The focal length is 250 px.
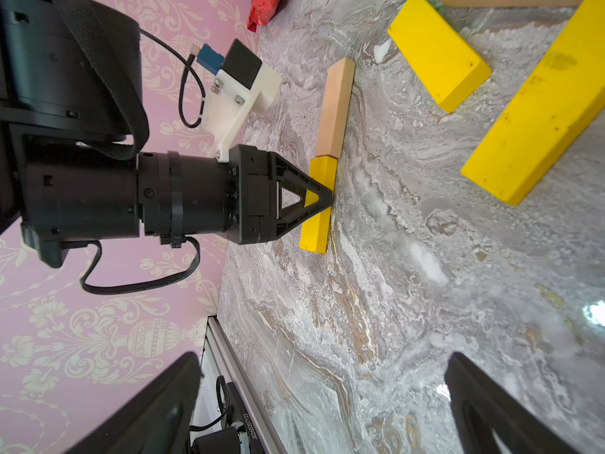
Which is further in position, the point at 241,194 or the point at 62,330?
the point at 62,330

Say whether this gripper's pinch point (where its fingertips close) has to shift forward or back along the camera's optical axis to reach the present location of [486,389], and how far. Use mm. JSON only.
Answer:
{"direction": "back", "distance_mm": 24}

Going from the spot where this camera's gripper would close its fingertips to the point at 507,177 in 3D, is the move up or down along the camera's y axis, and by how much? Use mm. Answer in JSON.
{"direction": "up", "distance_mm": 72}

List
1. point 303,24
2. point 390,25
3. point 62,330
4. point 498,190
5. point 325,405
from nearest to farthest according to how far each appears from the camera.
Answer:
point 498,190
point 390,25
point 325,405
point 303,24
point 62,330

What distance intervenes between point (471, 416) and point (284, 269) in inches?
10.41

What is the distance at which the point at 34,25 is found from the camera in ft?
0.407

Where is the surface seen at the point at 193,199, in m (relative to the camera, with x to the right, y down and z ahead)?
(-0.075, -0.018, 0.183)

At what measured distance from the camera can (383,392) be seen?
18.4 centimetres

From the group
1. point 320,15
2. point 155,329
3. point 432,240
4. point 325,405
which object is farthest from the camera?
point 155,329

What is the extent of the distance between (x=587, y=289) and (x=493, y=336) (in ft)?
0.149

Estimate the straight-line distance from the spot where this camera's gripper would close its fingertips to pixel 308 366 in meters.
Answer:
0.189

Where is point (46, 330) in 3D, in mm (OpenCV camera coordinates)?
(-459, 174, 496)

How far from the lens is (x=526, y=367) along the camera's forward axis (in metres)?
0.116

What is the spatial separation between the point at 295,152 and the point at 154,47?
392 millimetres

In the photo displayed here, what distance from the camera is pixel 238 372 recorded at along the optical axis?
42.5 centimetres

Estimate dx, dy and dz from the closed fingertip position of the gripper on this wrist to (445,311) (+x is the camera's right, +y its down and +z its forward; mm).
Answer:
(81, -1, 55)

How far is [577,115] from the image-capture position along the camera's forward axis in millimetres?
98

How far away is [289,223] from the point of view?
0.717 feet

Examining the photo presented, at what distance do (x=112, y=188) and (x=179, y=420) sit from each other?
0.132 metres

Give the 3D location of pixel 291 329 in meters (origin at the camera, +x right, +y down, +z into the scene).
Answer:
(-0.011, 0.112, 0.301)

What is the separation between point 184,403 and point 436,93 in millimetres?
195

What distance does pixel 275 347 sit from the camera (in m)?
0.331

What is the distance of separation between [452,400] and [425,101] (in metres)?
0.173

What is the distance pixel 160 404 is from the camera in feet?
0.255

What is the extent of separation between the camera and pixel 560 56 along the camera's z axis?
10.4cm
